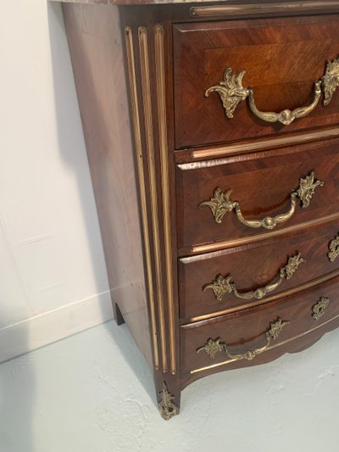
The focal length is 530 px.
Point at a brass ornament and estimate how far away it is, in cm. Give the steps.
Pixel: (268, 221)
Opposite edges: (198, 208), (322, 186)
Apparent size = √((322 − 198)² + (208 − 186)²) = 126 px
True size ≈ 22.7 cm
Depth = focal length × true size / apparent size = 530 × 22.7 / 126 = 95.5 cm
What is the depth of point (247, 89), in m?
0.819
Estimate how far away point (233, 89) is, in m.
0.814
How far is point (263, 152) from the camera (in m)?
0.905
